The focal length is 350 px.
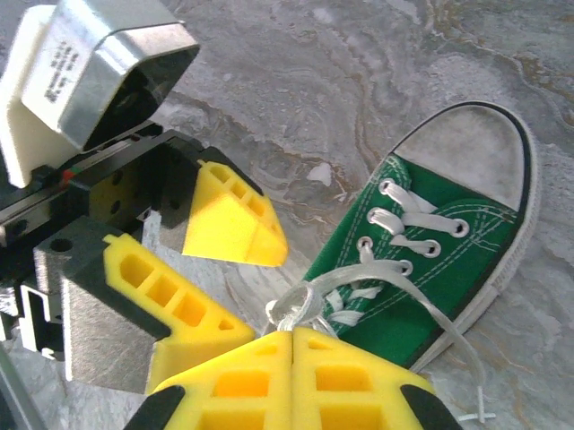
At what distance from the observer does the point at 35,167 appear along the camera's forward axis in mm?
134

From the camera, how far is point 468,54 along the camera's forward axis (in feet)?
0.82

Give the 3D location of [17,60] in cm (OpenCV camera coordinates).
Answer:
(-8.2, -4.7, 10.5)

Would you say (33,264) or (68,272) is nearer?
(68,272)

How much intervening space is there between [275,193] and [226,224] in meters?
0.11

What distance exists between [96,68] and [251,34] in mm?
323

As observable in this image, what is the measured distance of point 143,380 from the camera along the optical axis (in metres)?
0.12

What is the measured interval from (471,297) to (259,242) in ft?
0.35

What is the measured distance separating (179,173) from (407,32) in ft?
0.74

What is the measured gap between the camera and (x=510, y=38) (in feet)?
0.79

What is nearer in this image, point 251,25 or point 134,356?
point 134,356

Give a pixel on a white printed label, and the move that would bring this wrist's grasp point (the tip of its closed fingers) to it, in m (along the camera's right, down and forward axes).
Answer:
[53, 65], offset (-0.071, -0.080, 0.010)

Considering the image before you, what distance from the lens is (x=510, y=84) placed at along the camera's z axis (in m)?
0.23

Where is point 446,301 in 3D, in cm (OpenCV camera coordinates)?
(7.8, 4.3, 17.2)

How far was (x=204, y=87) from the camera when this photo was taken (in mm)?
383

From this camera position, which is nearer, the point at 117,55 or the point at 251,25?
the point at 117,55

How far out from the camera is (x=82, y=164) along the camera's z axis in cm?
14.3

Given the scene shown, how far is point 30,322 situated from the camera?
0.409 feet
